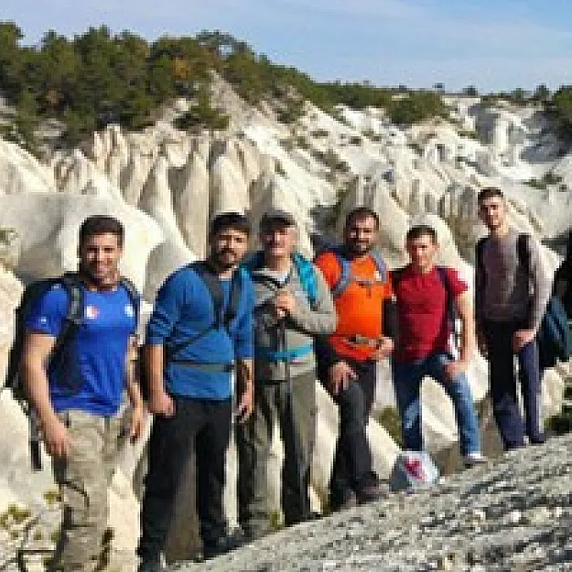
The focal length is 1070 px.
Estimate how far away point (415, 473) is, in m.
7.848
